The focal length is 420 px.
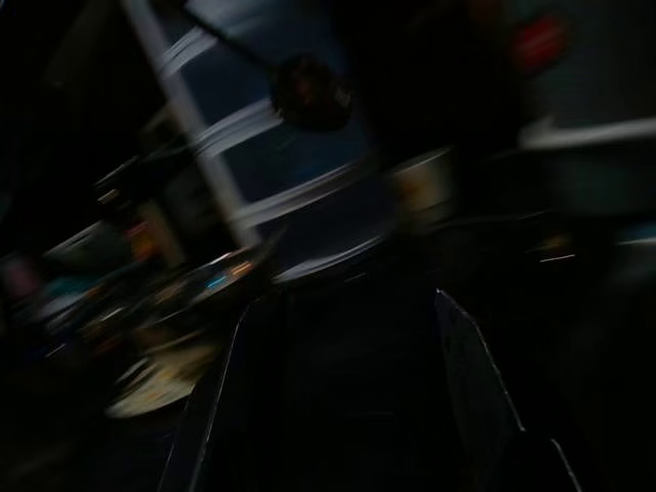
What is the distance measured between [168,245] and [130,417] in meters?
0.486

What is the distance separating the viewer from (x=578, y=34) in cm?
32.0

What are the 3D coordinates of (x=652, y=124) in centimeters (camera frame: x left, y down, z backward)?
(-25.7, -8.7, -32.5)

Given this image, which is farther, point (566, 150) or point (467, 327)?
point (566, 150)

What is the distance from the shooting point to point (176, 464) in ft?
0.202

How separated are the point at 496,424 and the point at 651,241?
362 millimetres

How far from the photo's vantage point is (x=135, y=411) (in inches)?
17.15

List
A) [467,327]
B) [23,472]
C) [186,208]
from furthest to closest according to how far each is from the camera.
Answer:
[186,208]
[23,472]
[467,327]

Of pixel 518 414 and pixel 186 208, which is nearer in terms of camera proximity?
pixel 518 414

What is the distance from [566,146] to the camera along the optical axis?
13.97 inches

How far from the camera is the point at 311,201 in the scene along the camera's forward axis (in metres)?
0.539

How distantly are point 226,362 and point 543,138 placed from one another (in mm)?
375

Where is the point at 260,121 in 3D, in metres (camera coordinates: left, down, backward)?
(0.078, -0.142, -0.515)

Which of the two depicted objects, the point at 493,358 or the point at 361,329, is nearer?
the point at 493,358

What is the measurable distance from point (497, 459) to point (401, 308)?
0.309 meters

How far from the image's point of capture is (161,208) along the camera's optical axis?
88.2 centimetres

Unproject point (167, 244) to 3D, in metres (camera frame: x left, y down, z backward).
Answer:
(0.328, 0.017, -0.874)

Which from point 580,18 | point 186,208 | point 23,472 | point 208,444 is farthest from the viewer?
point 186,208

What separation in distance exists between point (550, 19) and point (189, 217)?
0.722 meters

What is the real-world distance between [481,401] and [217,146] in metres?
0.506

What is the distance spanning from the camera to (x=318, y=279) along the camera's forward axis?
1.789ft

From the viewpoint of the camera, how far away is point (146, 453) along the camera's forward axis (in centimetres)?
35.5

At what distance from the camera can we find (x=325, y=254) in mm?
550
